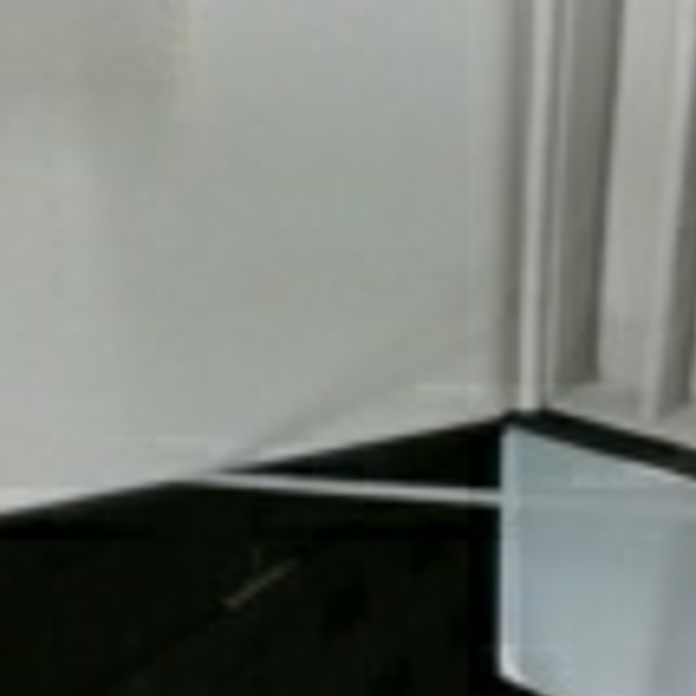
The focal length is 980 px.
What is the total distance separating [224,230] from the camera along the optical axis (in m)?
0.239

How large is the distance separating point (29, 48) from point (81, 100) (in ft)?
0.046

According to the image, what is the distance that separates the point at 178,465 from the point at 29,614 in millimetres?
168

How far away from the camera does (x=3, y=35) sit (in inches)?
8.32

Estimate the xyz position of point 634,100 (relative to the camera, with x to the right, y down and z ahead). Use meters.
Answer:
(0.078, -0.067, 0.270)

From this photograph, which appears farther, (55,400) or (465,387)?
(465,387)

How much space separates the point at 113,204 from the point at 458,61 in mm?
89

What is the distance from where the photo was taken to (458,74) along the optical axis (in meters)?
0.244

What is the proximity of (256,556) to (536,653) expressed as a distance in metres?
0.138

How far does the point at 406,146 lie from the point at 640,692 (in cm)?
29.3

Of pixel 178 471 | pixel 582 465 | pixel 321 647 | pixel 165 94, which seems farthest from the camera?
pixel 321 647

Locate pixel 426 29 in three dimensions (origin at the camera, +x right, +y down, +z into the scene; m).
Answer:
(0.019, -0.075, 0.238)

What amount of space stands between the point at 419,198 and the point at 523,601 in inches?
10.38

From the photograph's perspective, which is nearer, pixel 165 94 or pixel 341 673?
pixel 165 94

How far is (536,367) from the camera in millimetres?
281

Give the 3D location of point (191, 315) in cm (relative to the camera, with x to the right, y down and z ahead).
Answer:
(-3.8, -0.8, 24.4)

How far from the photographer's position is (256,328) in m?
0.250

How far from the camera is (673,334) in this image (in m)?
0.269

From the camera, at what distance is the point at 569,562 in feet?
1.424

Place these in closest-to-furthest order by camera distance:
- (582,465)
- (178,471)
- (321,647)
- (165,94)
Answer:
(165,94) → (178,471) → (582,465) → (321,647)

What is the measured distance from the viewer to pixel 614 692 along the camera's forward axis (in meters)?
0.432

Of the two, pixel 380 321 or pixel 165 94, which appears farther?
pixel 380 321

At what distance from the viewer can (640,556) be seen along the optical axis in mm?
412
